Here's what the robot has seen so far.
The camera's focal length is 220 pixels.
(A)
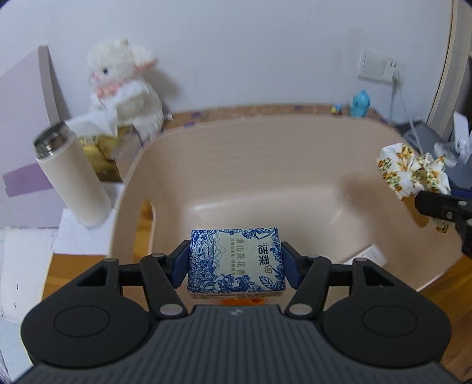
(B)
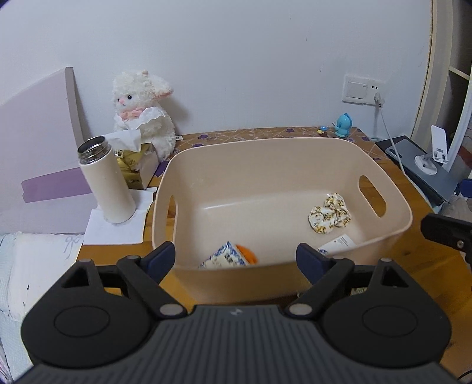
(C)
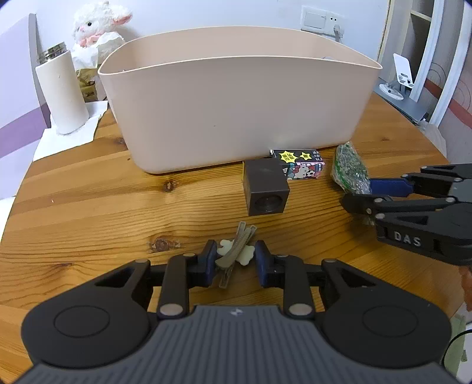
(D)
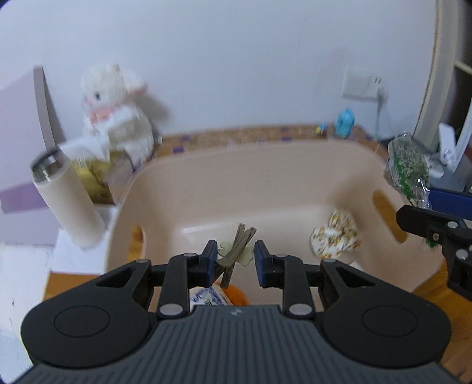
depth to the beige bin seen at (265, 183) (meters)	0.29
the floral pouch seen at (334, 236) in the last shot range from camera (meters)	0.27
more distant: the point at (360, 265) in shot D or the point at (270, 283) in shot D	point at (360, 265) in shot D
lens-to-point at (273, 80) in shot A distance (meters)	0.48
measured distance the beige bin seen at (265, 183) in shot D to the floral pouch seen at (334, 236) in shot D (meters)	0.12
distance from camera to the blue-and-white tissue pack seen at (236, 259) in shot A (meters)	0.13
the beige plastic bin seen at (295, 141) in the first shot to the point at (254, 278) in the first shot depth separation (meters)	0.12
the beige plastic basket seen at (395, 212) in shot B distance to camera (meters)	0.23
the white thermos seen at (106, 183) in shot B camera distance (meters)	0.31
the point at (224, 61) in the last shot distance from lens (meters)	0.43
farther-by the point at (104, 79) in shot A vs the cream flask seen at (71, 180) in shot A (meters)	0.10
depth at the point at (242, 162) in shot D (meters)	0.26
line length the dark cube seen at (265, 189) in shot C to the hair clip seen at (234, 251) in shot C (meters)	0.05
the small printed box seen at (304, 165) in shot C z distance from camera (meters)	0.21
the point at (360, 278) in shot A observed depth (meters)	0.07
